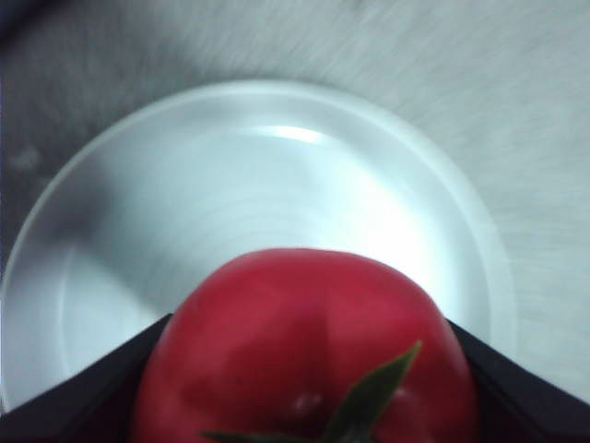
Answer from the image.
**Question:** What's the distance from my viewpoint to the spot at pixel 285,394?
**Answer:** 6.7 cm.

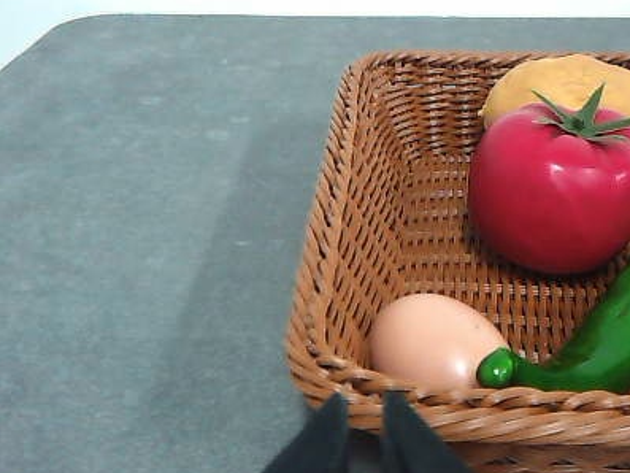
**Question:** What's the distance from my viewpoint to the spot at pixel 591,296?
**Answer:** 31.2 cm.

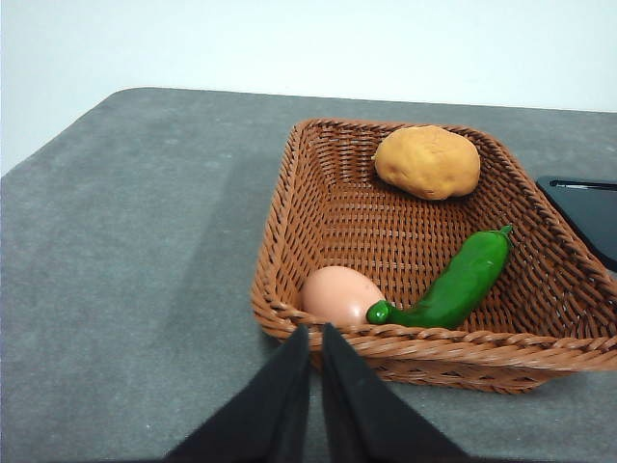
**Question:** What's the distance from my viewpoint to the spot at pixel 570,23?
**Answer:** 65.3 cm.

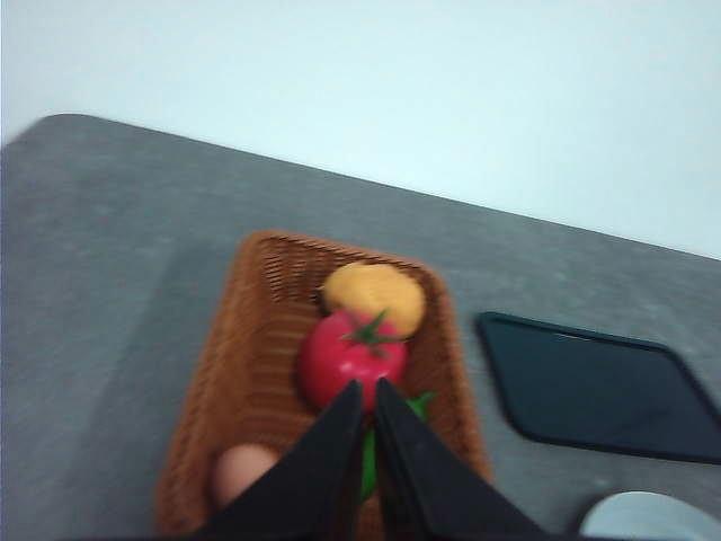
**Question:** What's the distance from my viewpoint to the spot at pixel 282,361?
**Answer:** 42.3 cm.

